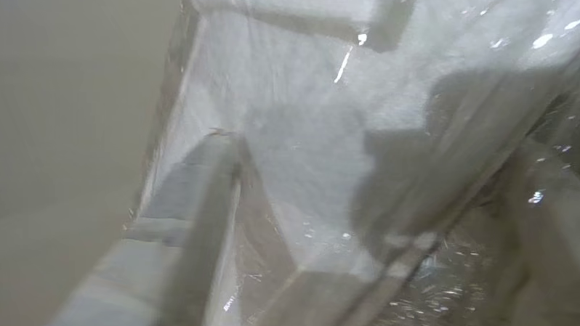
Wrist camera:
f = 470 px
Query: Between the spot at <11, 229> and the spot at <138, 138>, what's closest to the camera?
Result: The spot at <138, 138> is closest.
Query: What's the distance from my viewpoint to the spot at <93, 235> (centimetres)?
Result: Approximately 23.6 cm.
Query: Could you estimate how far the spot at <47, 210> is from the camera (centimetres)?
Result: 25.2 cm, roughly.
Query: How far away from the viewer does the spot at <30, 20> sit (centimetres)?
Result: I'd estimate 22.3 cm.
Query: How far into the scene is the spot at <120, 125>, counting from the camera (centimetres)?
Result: The camera is 20.6 cm from the spot at <120, 125>.
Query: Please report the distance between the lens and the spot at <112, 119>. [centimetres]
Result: Around 20.7 cm.
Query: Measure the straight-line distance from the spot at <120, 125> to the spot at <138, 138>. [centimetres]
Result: Around 1.1 cm.
